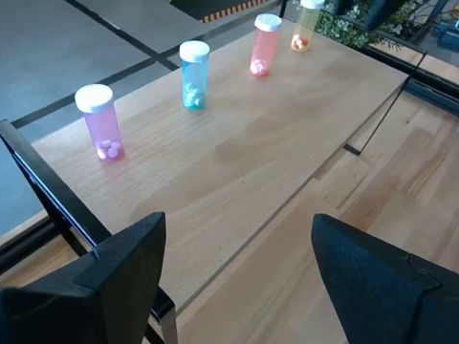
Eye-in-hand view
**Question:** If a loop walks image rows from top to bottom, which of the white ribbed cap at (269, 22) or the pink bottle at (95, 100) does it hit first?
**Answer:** The white ribbed cap.

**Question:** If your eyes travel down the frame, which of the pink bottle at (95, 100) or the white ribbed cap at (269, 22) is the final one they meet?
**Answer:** The pink bottle.

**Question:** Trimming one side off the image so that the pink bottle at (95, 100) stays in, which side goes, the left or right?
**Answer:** Right.

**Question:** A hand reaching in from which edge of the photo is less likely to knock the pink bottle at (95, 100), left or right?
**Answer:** Right.

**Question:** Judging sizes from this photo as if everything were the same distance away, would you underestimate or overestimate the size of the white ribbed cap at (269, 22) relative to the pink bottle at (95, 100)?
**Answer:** Underestimate.

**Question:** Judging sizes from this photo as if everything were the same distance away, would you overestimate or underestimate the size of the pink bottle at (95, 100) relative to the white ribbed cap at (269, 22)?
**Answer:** Overestimate.

